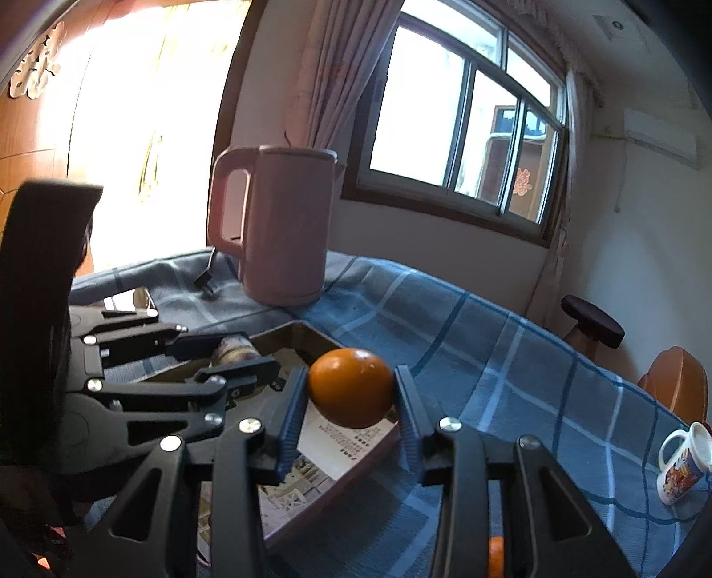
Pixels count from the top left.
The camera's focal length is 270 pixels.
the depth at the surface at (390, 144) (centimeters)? approx. 113.9 cm
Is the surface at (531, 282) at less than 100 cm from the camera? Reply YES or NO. NO
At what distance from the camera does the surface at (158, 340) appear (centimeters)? approx. 13.2 cm
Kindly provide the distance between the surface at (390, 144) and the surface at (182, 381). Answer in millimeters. approx. 1311 mm
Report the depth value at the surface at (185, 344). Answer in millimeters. approx. 139 mm
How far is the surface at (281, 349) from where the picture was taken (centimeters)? approx. 28.3 cm
